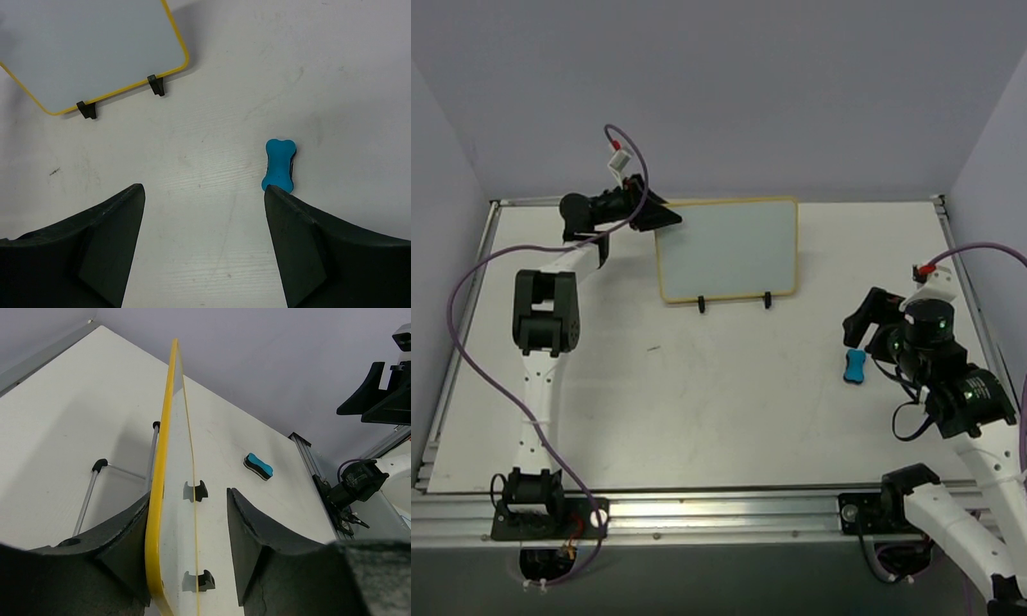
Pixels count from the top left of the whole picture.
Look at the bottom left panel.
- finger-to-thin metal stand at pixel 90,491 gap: 221mm
